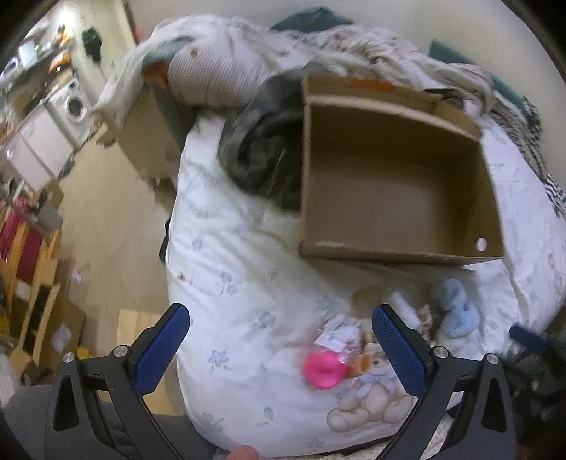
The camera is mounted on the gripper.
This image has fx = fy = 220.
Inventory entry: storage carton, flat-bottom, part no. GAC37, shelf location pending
Is the dark blanket at (262,149) nearer the camera than the point at (324,370) is?

no

Estimate the real-world distance between the spot at pixel (382,151) and the dark blanket at (262,149).

19.3 centimeters

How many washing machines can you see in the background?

one

Report the point-to-point distance between the empty open cardboard box at (396,184) and the point at (324,370).

28.8 centimeters

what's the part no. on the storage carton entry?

GAC37

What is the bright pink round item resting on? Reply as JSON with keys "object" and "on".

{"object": "bright pink round item", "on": "white patterned bedding"}

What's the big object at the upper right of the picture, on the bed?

an open cardboard box

